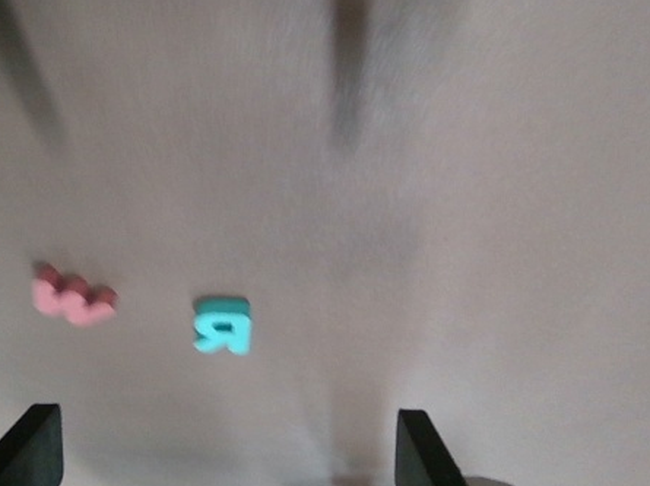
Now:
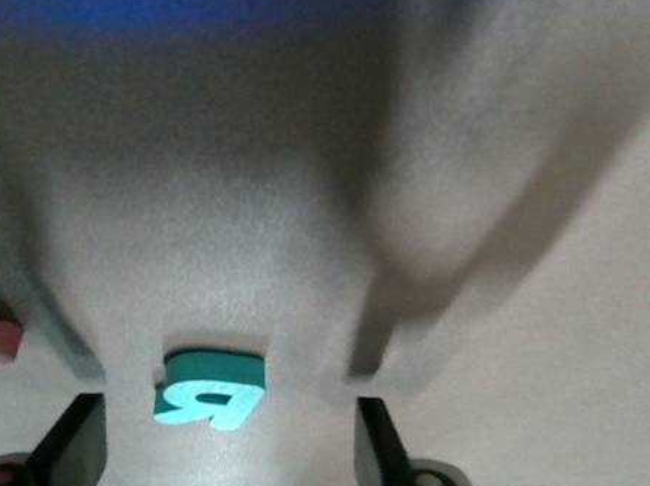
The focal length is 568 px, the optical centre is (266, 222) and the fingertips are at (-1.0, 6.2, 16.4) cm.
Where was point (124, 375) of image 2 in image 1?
[173, 318]
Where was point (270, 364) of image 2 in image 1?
[252, 300]
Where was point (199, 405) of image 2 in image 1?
[216, 332]
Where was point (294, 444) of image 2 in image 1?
[304, 365]
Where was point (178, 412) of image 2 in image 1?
[206, 339]
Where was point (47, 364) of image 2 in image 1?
[132, 314]
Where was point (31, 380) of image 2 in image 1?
[126, 328]
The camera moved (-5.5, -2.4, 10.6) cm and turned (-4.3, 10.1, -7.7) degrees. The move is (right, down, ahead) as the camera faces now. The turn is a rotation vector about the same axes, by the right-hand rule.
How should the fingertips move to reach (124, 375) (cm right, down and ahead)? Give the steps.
Match in image 1: (173, 318)
Lens distortion: small
With the camera's turn undone = (173, 318) rotated by (4.3, -10.1, 7.7) degrees = (58, 257)
Parallax in y = 257 - 375 = -118 px
Pixels from centre = 257 - 222 = 35 px
Depth = (focal length · move down - pixels from centre · move ahead) / parallax = (568 · (-2.4) - 35 · 10.6) / (-118) = (-1363.2 - 371) / (-118) = -1734.2 / (-118) = 14.7 cm
Right of the camera = (x - centre x) · depth / focal length = (124 - 266) · 14.7 / 568 = -3.7 cm
Down from the camera = (y - centre y) · depth / focal length = (375 - 222) · 14.7 / 568 = 4.0 cm
From the fingertips = (right, down, depth) - fingertips = (-3.7, 4.0, 14.7) - (-1.0, 6.2, 16.4) = (-2.7, -2.2, -1.7) cm
Would closing now pinch that exact spot? no
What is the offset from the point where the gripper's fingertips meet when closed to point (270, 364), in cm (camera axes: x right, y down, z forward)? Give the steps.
Match in image 1: (252, 300)
Lens distortion: small
With the camera's turn undone = (252, 300) rotated by (4.3, -10.1, 7.7) degrees = (143, 249)
Parallax in x = 143 - 270 = -127 px
Pixels from centre = 143 - 266 = -123 px
Depth = (focal length · move right - pixels from centre · move ahead) / parallax = (568 · (-5.5) - (-123) · 10.6) / (-127) = (-3124 - (-1303.8)) / (-127) = -1820.2 / (-127) = 14.3 cm
Right of the camera = (x - centre x) · depth / focal length = (270 - 266) · 14.3 / 568 = 0.1 cm
Down from the camera = (y - centre y) · depth / focal length = (364 - 222) · 14.3 / 568 = 3.6 cm
From the fingertips = (right, down, depth) - fingertips = (0.1, 3.6, 14.3) - (-1.0, 6.2, 16.4) = (1.1, -2.6, -2.1) cm
Would closing now pinch that exact spot? no
